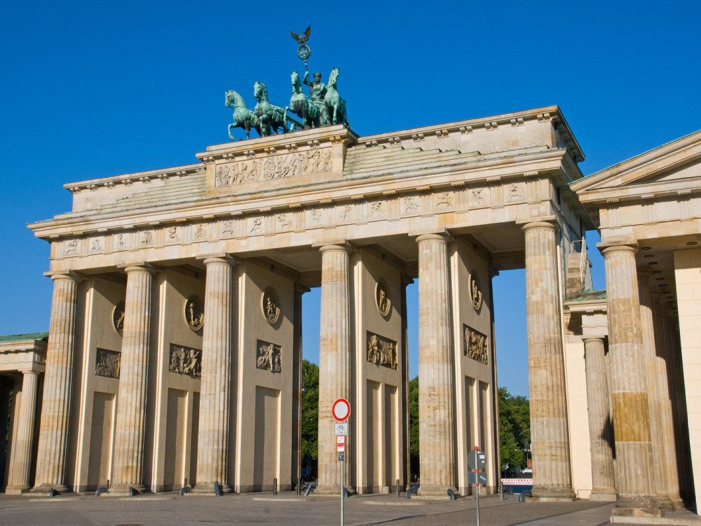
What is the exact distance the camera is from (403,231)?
115 feet

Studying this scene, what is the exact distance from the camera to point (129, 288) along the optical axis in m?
40.2

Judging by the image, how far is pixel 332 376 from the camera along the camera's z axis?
114 ft

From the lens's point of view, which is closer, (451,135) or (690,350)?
(690,350)

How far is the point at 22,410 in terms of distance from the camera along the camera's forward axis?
1698 inches

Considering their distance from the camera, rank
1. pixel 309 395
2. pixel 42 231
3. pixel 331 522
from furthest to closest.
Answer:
pixel 309 395 → pixel 42 231 → pixel 331 522

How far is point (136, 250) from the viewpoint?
40.5 m

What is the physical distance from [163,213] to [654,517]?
2662 cm

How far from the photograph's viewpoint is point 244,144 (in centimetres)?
3978

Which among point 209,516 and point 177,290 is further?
point 177,290

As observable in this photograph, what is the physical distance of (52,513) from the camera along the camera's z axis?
25.4m

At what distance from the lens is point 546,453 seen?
30785 millimetres

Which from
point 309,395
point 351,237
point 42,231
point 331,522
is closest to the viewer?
point 331,522

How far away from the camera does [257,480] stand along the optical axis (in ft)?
128

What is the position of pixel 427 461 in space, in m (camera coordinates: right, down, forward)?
(3.03, 7.82, 32.40)

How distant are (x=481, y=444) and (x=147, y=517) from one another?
17.7 meters

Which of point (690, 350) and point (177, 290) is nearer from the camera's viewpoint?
point (690, 350)

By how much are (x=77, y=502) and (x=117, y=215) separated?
14.4 m

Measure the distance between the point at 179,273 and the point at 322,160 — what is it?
1023 centimetres

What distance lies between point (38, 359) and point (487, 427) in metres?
24.4

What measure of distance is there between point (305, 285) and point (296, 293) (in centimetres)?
91

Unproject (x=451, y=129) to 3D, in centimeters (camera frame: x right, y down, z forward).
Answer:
(450, -599, 3688)

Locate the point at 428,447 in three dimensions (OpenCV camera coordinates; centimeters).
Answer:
(307, 730, 3258)
